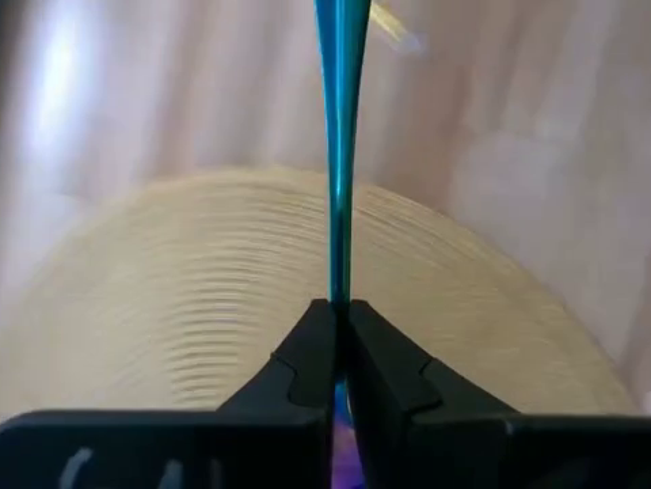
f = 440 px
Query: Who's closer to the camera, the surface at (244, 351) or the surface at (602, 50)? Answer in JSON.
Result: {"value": "surface at (602, 50)"}
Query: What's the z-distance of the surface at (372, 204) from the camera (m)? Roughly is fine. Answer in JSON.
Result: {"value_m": 0.18}
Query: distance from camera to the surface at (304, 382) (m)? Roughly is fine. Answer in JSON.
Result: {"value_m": 0.07}
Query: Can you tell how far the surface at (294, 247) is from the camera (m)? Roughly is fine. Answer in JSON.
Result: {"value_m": 0.19}
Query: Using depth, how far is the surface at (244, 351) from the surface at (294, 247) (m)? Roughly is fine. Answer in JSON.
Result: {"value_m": 0.05}
